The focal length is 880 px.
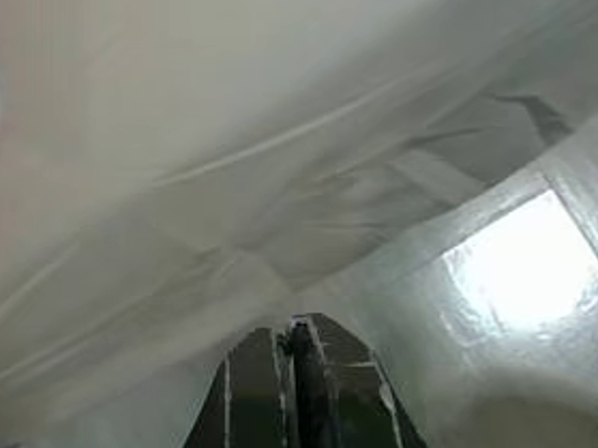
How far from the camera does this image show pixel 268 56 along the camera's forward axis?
0.27 m

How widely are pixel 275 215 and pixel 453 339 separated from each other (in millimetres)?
395

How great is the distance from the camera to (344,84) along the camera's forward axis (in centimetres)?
28.2

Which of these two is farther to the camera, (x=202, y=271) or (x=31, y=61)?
(x=202, y=271)

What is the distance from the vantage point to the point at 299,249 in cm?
38.8

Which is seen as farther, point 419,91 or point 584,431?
point 584,431

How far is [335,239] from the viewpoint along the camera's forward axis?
405 millimetres

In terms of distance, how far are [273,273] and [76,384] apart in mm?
102

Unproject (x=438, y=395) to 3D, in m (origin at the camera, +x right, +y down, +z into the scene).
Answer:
(0.105, 0.133, 0.675)

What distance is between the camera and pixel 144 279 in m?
0.31

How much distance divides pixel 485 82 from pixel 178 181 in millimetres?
118

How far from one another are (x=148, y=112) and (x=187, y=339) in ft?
0.59

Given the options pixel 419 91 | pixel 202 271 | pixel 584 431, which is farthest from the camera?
pixel 584 431

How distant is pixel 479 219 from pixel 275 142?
0.44 m

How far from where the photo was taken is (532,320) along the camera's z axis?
2.264 feet

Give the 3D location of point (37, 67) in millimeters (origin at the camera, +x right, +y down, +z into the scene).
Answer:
(-81, -48, 265)

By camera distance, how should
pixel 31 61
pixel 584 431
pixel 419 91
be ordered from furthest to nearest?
1. pixel 584 431
2. pixel 419 91
3. pixel 31 61

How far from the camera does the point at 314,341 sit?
0.10m

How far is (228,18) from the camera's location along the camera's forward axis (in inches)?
10.54

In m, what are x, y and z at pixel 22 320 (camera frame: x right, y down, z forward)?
(-0.095, 0.033, 0.289)

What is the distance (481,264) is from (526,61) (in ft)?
1.29

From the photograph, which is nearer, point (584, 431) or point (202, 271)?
point (202, 271)

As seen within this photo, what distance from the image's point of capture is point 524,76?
0.33 metres
